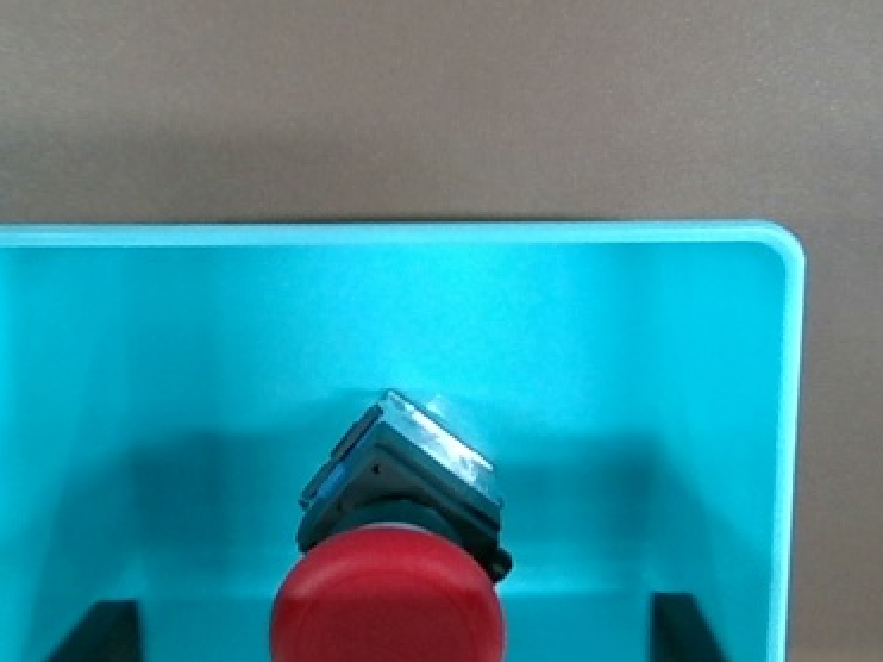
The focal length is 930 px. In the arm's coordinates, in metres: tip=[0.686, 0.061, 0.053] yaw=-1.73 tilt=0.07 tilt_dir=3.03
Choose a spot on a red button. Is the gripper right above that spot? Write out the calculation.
Red button: pixel (389, 639)
Where the gripper would land: (399, 623)
Offset right in the image: about 0.000 m
Offset up in the image: about 0.010 m
Image right, in the arm's axes = (cos(yaw), sin(yaw)) = (cos(-1.73), sin(-1.73)) = (-0.159, -0.987)
Image up, in the arm's axes = (-sin(yaw), cos(yaw)) = (0.987, -0.159)
Move = offset right * image right + offset up * image up = 0.000 * (-0.159, -0.987) + 0.010 * (0.987, -0.159) = (0.010, -0.002) m
New position = tip + move = (0.686, 0.061) + (0.010, -0.002) = (0.696, 0.059) m
Length of the move = sqrt(0.010^2 + (-0.002)^2) = 0.010 m
Lined up (within 0.02 m)? 0.010 < 0.02, so yes
